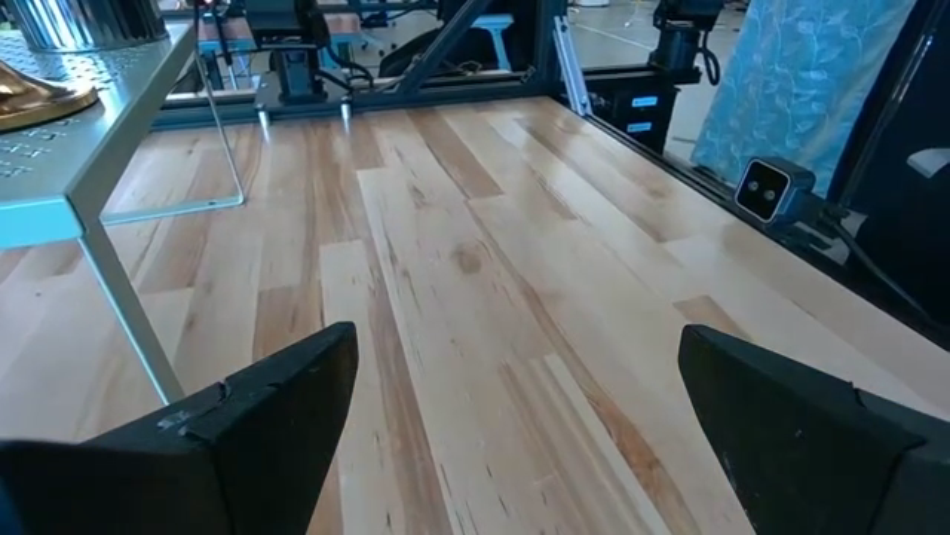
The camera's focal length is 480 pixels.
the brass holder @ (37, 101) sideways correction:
Left by 17 centimetres
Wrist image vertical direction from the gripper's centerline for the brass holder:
Up
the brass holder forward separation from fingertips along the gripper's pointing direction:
9 centimetres
